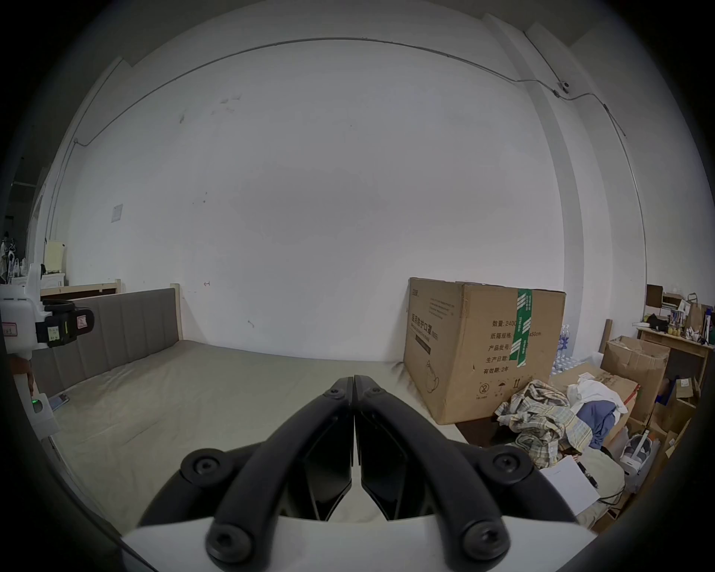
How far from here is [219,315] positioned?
1.16 m

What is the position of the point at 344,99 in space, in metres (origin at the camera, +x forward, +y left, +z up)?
(1.084, 0.089, 1.288)

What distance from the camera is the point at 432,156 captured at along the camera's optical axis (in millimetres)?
1125

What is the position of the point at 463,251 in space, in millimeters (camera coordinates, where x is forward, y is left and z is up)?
(1173, -639, 210)

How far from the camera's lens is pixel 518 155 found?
1.12 metres

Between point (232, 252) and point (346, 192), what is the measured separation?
773 mm

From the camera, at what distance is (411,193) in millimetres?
1142

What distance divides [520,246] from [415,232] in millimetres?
802

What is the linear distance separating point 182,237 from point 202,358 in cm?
84.9

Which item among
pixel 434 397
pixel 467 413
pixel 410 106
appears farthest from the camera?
pixel 410 106

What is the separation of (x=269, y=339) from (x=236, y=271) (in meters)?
0.46

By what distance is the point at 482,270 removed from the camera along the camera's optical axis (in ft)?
3.88

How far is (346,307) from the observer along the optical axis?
118.0 cm

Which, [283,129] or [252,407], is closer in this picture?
[252,407]

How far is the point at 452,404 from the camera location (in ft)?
1.98

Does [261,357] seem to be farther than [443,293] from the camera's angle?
Yes

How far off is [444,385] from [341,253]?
0.84 meters

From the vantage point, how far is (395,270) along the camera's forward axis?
1.17 metres

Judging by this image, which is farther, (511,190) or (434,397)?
(511,190)

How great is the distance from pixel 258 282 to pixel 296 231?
0.37m

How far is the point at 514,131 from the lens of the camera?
109.4 cm

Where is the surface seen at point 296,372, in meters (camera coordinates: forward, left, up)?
(0.975, 0.304, -0.427)

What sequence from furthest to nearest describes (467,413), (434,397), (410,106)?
(410,106), (434,397), (467,413)
